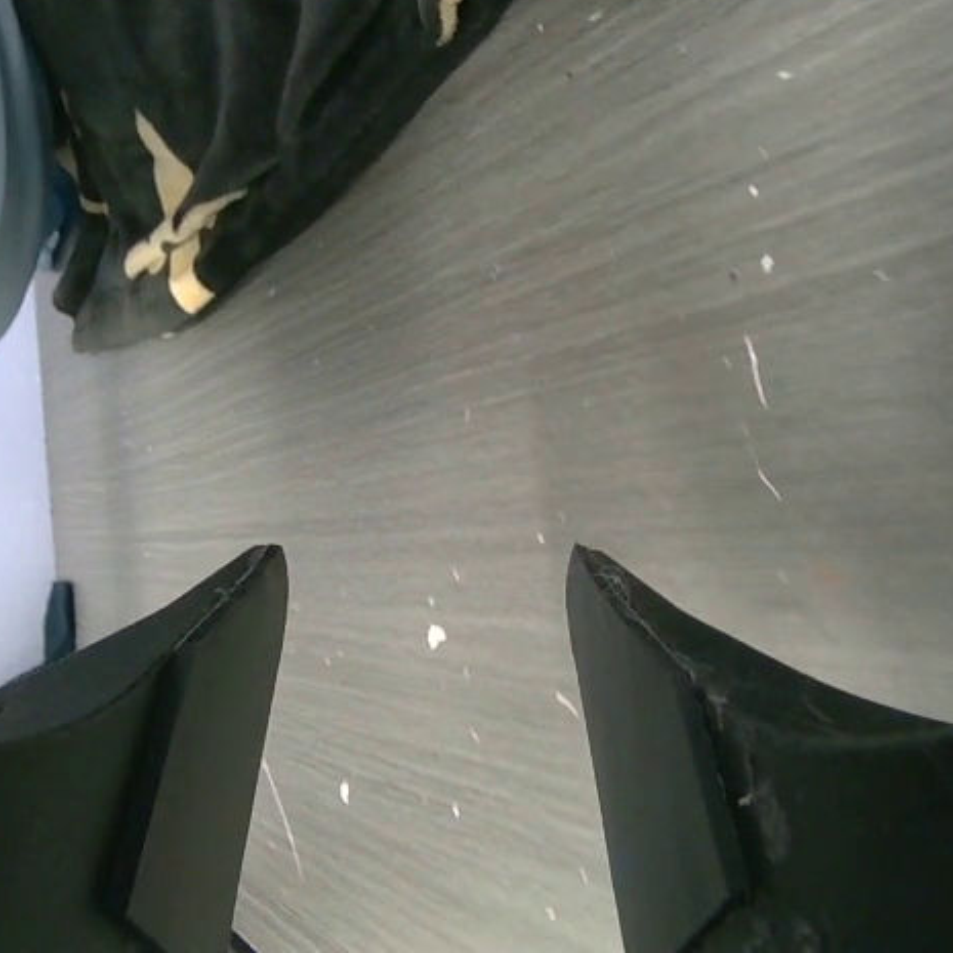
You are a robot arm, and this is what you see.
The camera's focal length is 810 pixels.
Which side of the fingers is the black cloth at column 242, row 93 on, and how far over? No need to be exact.

Left 3 inches.

Teleop check — nudging the hand 19 inches forward, would it still be short of the black cloth at column 242, row 93?

No.

